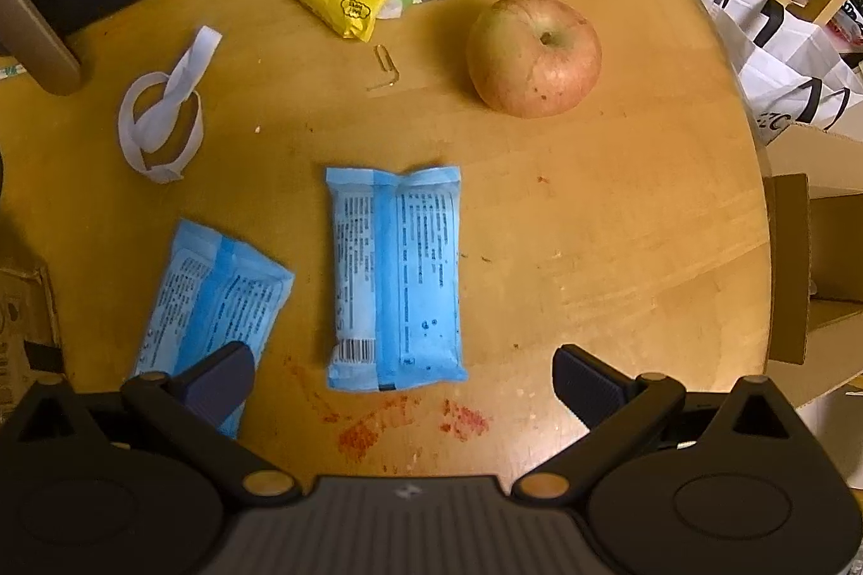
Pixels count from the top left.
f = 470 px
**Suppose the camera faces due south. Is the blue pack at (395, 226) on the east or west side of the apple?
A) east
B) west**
A

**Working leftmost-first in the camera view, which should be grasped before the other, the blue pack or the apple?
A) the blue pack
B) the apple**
A

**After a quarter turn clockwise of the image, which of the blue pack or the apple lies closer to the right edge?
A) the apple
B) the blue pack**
A

